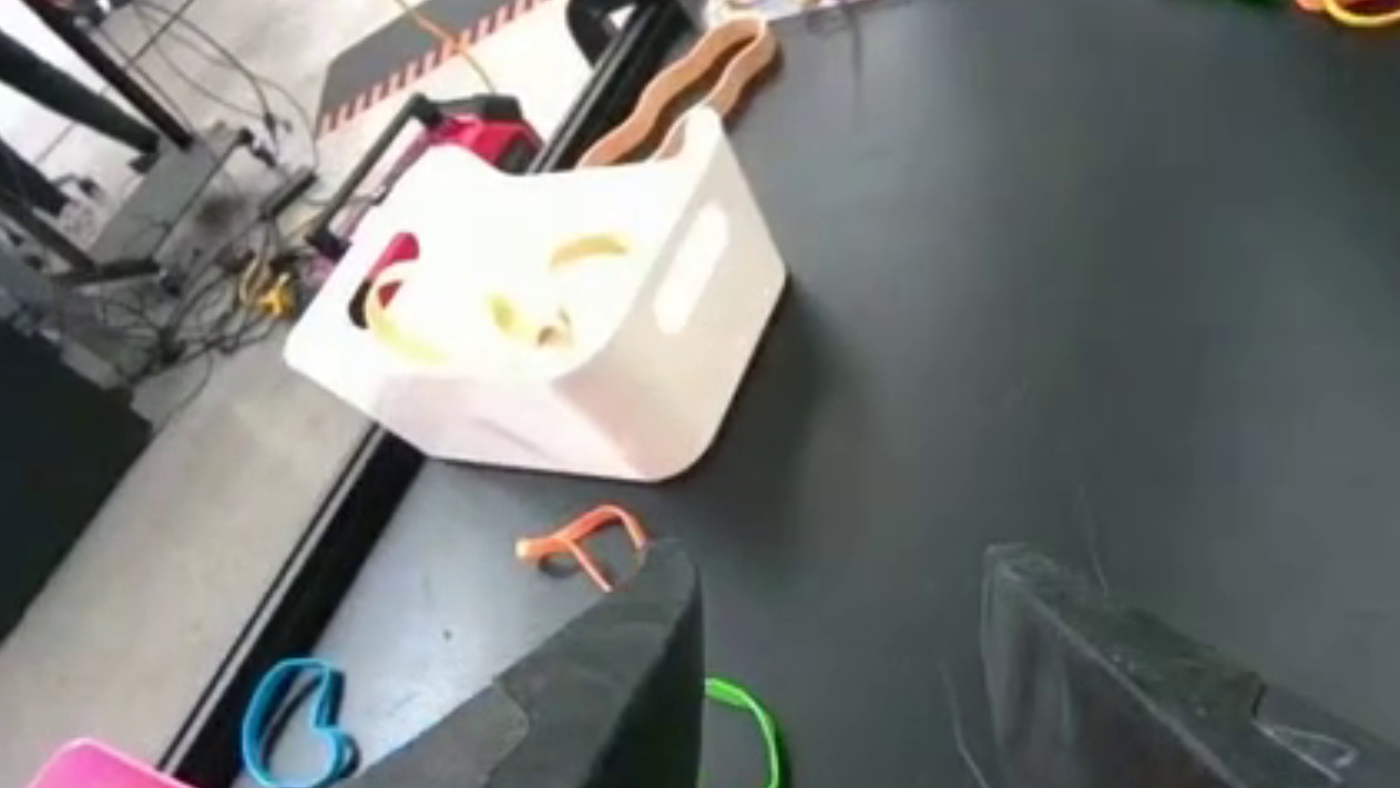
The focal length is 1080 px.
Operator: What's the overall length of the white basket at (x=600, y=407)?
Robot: 22.5 centimetres or so.
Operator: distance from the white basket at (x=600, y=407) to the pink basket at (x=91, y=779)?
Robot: Approximately 23.4 centimetres.
